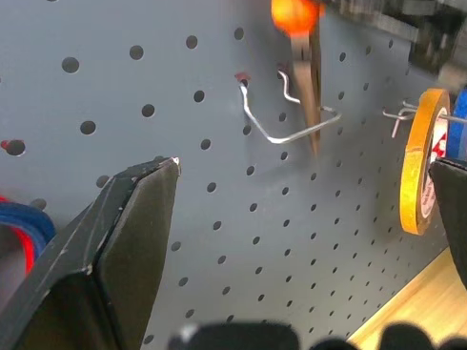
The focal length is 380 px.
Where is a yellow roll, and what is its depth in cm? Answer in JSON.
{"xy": [428, 136], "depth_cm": 22.9}
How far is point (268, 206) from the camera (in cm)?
22.1
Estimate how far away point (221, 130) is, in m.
0.18
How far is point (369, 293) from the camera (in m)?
0.34
